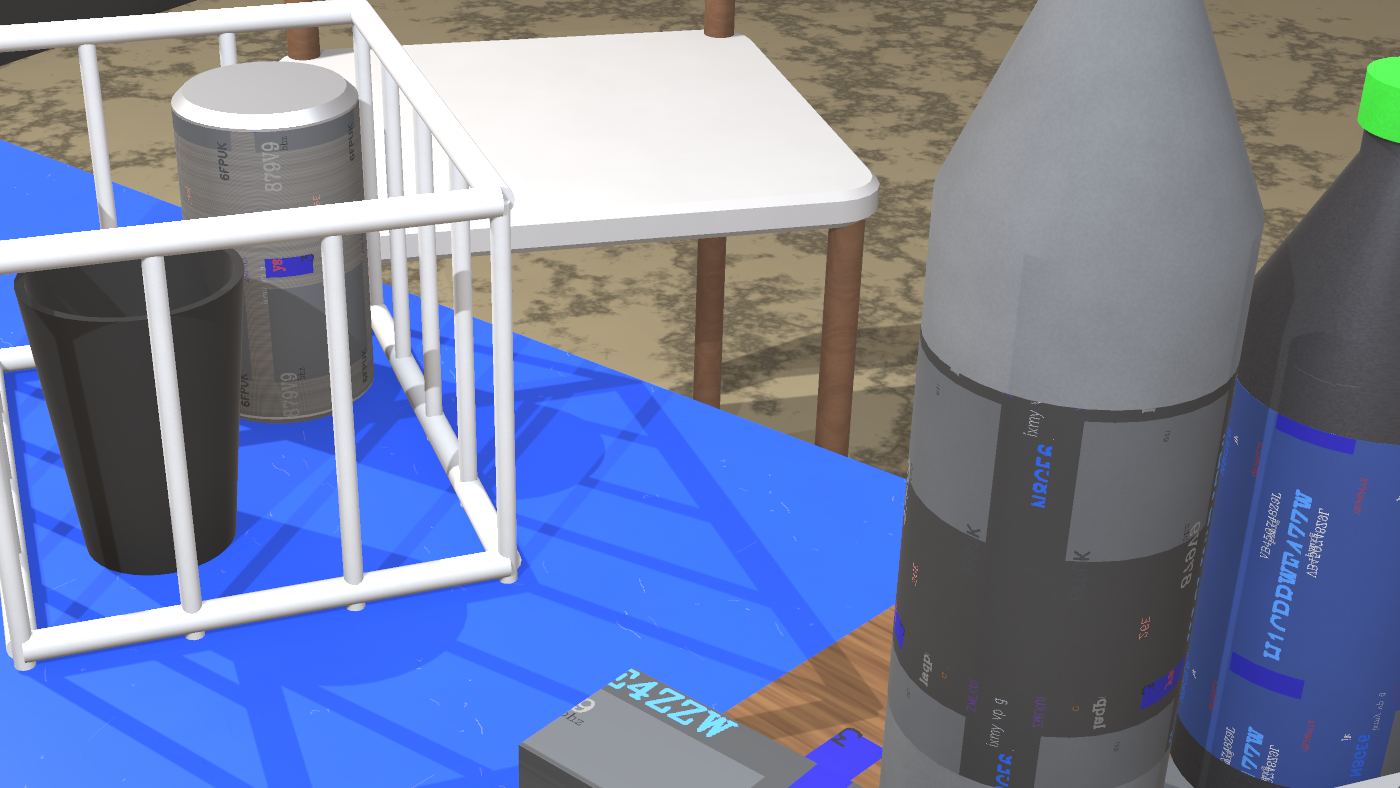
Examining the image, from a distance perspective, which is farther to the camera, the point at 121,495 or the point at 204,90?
the point at 204,90

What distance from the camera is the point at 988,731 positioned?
1.581 feet

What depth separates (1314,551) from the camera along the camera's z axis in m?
0.498

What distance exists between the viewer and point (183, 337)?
1.942 ft

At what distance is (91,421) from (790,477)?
0.802ft

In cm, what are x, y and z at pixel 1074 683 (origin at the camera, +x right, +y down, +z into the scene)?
(9.1, 7.0, 47.0)

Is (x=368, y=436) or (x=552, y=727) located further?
(x=368, y=436)

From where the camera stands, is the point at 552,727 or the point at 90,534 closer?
the point at 552,727

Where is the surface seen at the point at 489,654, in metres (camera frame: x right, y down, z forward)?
(-0.065, 0.081, 0.601)

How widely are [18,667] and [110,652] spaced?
0.027 m

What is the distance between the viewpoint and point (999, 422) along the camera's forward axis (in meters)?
0.445

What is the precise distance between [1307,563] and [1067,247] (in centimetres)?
13.5

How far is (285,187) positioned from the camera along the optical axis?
0.680 m

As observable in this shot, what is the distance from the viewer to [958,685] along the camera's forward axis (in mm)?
482

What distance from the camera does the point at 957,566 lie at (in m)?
0.469

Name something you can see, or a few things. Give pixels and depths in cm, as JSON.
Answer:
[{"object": "cup", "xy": [122, 403], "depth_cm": 59.6}]

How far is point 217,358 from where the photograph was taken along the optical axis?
607 millimetres

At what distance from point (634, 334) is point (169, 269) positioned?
64.54 inches
